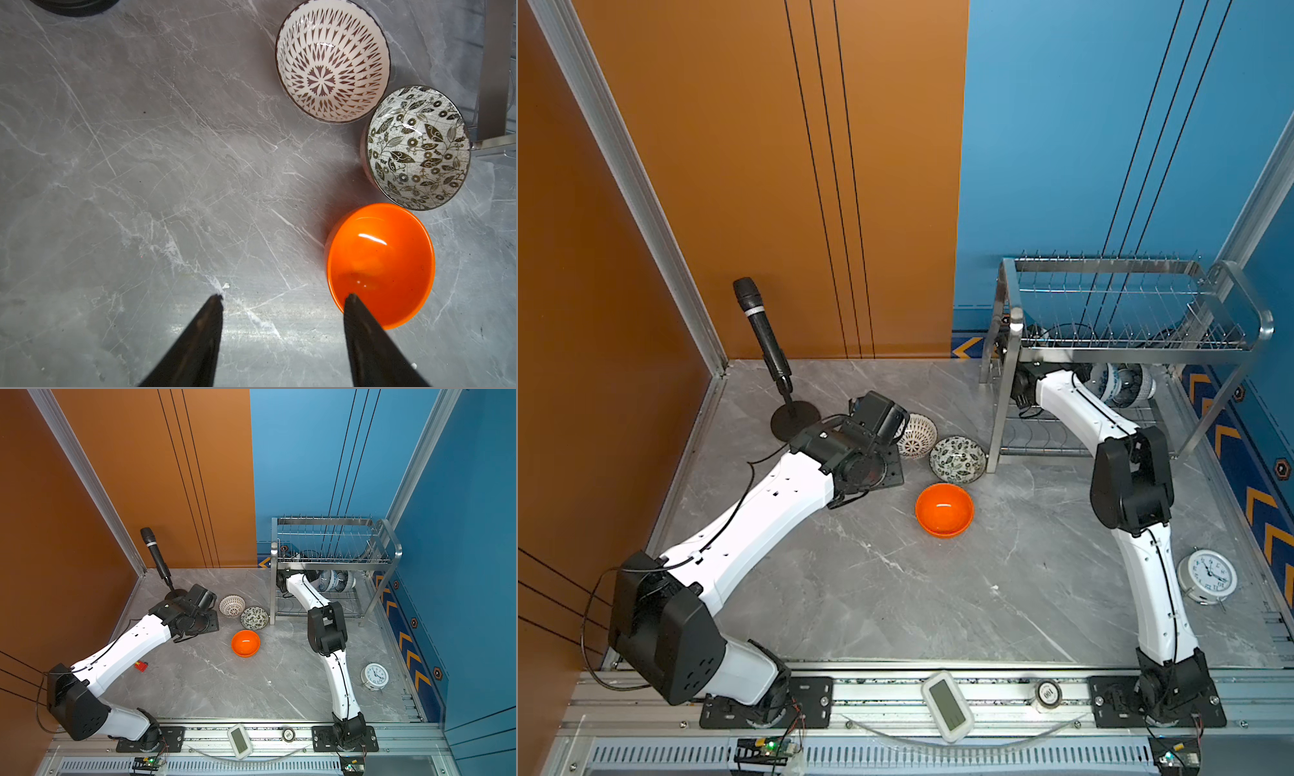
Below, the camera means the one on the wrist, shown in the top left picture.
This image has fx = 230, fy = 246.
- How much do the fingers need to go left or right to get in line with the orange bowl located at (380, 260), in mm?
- Around 107 millimetres right.
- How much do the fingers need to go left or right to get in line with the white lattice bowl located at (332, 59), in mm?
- Around 53 millimetres right.
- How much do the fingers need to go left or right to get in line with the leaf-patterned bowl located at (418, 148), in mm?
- Around 159 millimetres right.
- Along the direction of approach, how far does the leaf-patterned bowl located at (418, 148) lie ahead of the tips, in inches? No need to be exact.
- Looks like 8 inches.
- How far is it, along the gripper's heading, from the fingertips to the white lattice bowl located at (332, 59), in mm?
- Roughly 225 millimetres.
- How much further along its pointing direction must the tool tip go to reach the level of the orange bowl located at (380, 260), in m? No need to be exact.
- About 0.13 metres.
